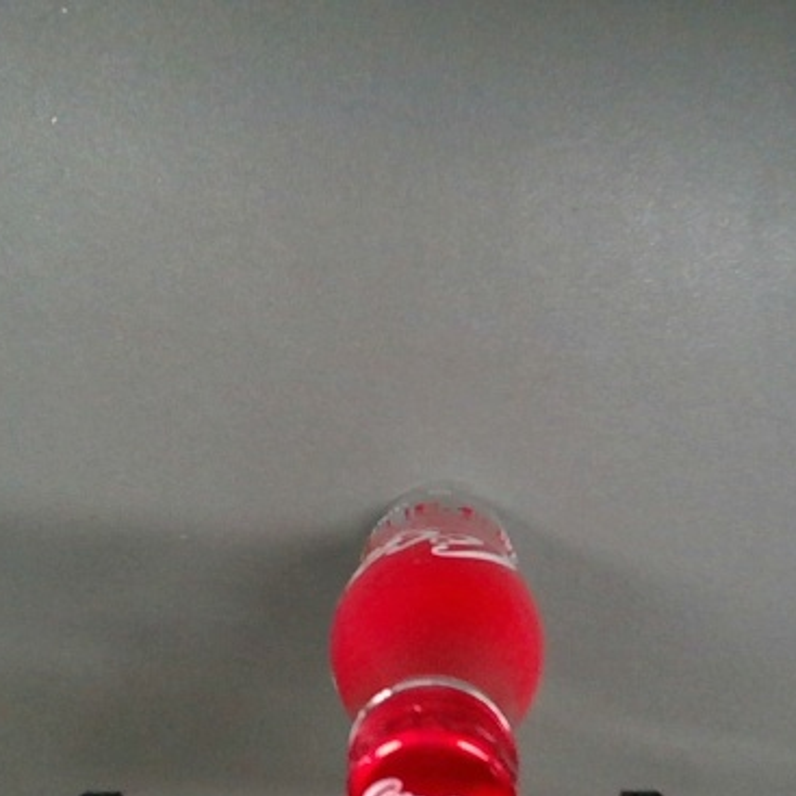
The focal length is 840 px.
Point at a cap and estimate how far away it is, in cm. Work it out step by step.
Location: (432, 747)
Opposite edges: (348, 778), (515, 778)
Size in pixels = 515 - 348 = 167 px
Real size ≈ 2.5 cm
Distance from the camera = focal length × real size / size in pixels = 840 × 2.5 / 167 = 12.6 cm
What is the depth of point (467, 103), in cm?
27.9
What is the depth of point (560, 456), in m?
0.298
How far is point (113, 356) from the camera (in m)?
0.295
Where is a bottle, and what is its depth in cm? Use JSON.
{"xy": [437, 640], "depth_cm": 15.7}
